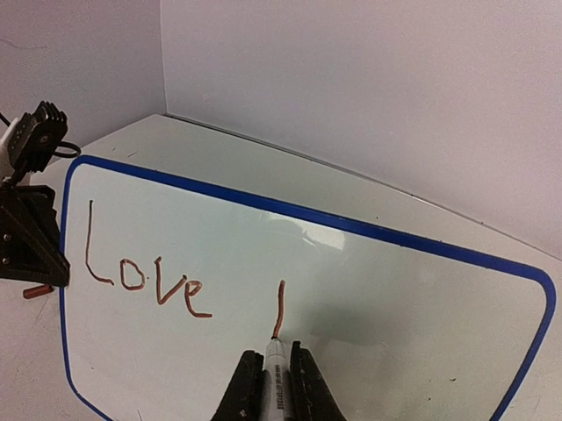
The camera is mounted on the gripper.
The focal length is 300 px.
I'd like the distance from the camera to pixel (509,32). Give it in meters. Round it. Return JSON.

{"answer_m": 0.31}

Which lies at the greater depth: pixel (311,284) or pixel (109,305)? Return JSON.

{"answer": "pixel (109,305)"}

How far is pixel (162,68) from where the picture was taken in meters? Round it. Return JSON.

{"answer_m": 0.76}

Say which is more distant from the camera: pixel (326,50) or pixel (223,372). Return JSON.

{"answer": "pixel (326,50)"}

